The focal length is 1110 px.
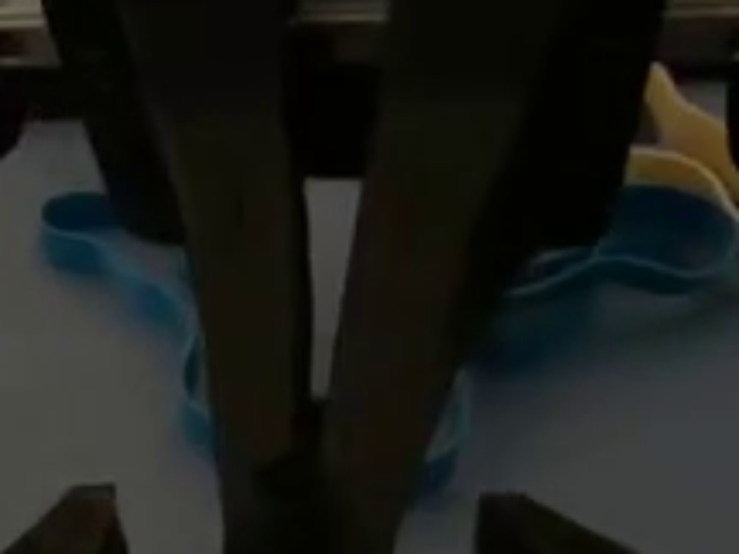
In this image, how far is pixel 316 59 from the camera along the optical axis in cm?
15.1

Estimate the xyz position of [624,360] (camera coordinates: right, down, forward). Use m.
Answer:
(0.071, 0.025, 0.330)

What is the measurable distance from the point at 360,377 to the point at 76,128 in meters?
0.391

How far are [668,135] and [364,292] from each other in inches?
11.56

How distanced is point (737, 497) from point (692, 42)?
165 millimetres

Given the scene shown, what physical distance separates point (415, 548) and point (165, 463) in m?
0.075

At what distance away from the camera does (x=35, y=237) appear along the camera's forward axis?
1.329ft

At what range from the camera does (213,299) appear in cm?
11.8

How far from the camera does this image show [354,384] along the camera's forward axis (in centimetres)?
11.4

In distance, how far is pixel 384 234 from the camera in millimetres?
120

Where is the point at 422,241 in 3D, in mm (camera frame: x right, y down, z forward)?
(5, -4, 120)

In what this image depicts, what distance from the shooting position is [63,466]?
0.301 meters

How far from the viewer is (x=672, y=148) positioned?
1.266ft

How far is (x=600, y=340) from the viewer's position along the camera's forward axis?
33.7 centimetres

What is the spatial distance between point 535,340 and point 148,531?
12.7cm

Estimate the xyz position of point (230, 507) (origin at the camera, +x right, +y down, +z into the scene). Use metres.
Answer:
(-0.014, 0.023, 0.109)

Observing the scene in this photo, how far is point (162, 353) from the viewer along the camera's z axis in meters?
0.343

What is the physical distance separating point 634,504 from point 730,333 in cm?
7.8
